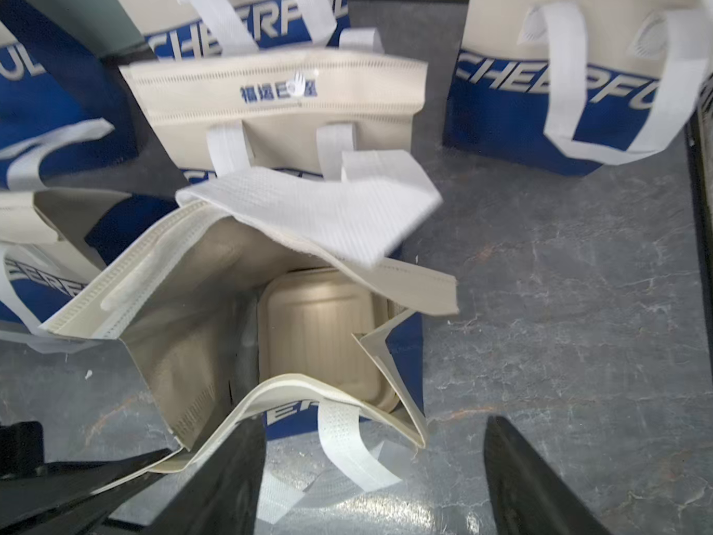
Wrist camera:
From the jaws, how far left or right is the white strap handle at (556, 23)? right: 12.5 centimetres
Teleop check — nudging the hand 13 centimetres forward, would it still be short of the white strap handle at (556, 23)? (yes/no) yes
